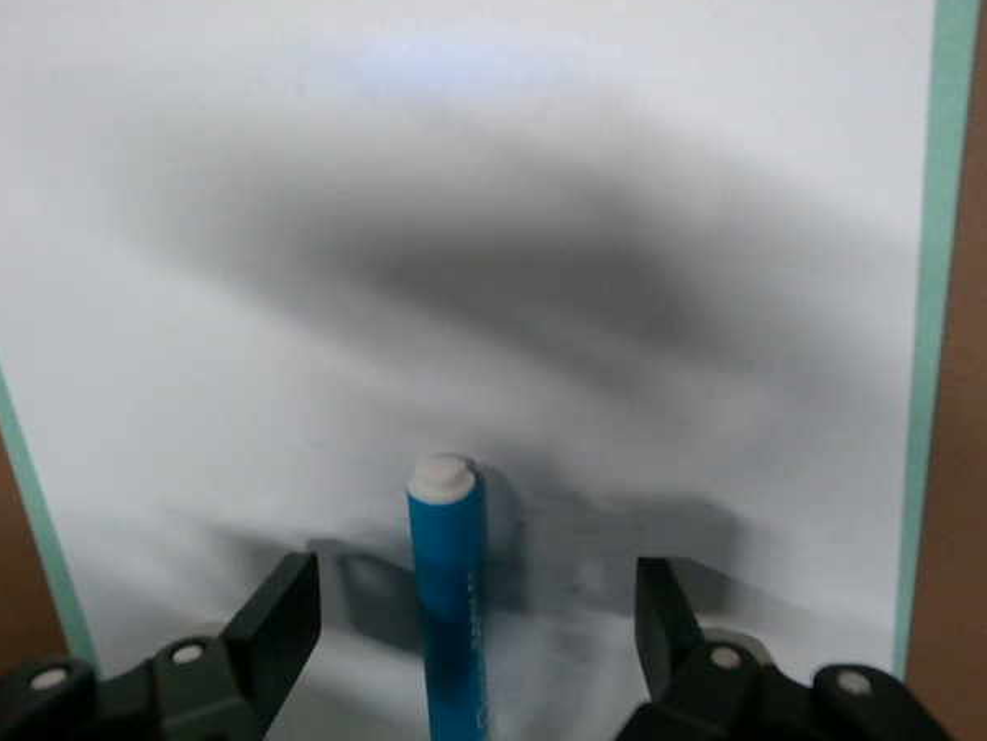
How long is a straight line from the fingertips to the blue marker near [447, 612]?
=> about 1.9 cm
